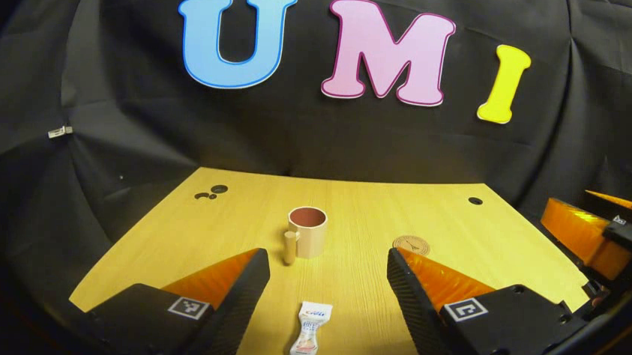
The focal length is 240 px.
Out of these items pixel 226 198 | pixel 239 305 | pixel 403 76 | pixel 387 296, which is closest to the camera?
pixel 239 305

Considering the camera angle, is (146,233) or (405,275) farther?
(146,233)

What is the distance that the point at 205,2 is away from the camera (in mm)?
413

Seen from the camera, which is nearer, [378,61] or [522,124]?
[378,61]

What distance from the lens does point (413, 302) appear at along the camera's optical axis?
0.094 metres

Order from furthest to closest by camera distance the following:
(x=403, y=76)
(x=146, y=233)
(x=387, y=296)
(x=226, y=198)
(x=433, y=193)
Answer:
(x=433, y=193) > (x=226, y=198) > (x=403, y=76) > (x=146, y=233) > (x=387, y=296)

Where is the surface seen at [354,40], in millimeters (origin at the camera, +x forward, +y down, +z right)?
(496, -379, 91)

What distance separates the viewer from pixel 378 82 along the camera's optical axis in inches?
22.28

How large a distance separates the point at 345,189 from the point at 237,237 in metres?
0.376

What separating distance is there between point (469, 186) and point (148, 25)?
1.246 m

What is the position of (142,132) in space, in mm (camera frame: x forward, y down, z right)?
(641, -146, -586)

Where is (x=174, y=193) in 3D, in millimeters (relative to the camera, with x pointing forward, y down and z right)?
(645, 70, -432)

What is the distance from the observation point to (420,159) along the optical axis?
0.717 meters

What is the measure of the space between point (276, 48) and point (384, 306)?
68.1 centimetres

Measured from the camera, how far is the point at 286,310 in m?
0.356

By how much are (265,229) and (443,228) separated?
458 mm

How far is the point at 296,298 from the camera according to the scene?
0.384 metres

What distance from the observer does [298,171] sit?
2.502ft

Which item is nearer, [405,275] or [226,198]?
[405,275]

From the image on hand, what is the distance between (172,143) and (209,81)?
0.967 feet

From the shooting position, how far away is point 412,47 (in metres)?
0.496

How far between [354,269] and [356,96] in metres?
0.481

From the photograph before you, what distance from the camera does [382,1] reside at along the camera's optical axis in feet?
1.400
